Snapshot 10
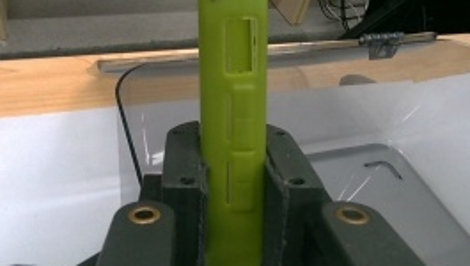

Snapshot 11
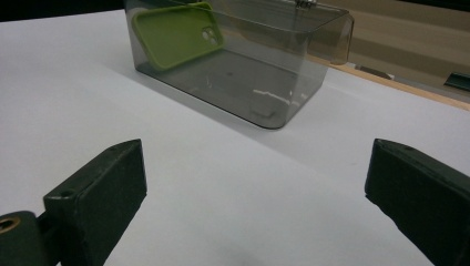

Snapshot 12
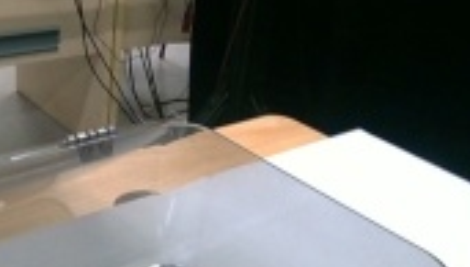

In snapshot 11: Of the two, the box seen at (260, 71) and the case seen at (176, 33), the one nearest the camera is the box.
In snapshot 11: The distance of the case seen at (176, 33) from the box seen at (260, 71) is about 10.2 centimeters.
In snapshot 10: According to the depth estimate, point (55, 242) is 21.2 centimeters from the camera.
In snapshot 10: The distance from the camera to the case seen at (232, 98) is 8.8 centimeters.
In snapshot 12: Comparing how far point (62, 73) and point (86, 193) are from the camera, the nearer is point (86, 193).
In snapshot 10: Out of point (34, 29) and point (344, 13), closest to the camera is point (34, 29).
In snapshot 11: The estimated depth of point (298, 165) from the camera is 21.1 centimeters.
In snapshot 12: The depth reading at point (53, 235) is 30.8 centimeters.
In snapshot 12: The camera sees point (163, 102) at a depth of 208.5 centimeters.
